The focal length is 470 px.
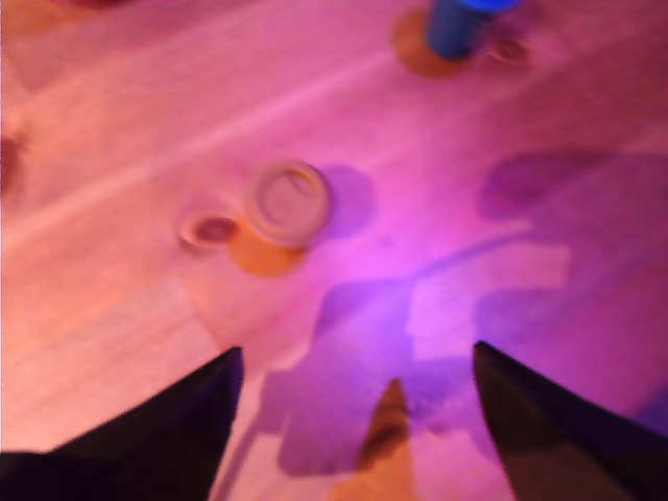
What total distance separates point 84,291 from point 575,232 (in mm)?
194

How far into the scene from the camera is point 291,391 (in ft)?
0.555

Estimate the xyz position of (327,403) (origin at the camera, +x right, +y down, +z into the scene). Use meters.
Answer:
(-0.004, 0.053, 0.170)

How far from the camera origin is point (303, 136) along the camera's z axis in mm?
196

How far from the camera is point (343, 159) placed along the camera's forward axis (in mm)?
195

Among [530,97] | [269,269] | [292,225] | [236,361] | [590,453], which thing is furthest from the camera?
[530,97]

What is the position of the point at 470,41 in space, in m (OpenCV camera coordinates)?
(0.056, -0.091, 0.200)

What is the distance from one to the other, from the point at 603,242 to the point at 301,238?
13.2 cm

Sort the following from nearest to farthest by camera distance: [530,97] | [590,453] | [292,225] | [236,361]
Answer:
1. [590,453]
2. [236,361]
3. [292,225]
4. [530,97]

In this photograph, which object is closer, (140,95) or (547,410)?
(547,410)

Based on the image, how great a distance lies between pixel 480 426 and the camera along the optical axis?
17.4 centimetres

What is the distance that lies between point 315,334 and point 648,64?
0.205 metres

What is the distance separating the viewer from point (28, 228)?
0.173 metres

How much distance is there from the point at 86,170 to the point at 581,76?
21.9 centimetres

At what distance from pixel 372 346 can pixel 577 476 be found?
102mm

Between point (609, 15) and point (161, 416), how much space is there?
10.42 inches

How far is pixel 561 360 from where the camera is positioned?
0.602 feet

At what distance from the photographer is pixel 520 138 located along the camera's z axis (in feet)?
0.680

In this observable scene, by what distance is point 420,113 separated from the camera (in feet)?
0.672

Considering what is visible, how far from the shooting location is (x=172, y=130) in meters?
0.189

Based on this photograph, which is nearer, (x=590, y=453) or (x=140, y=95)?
(x=590, y=453)

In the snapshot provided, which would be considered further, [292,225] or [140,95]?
[140,95]

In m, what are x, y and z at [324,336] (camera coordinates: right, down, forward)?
(-0.005, 0.030, 0.176)
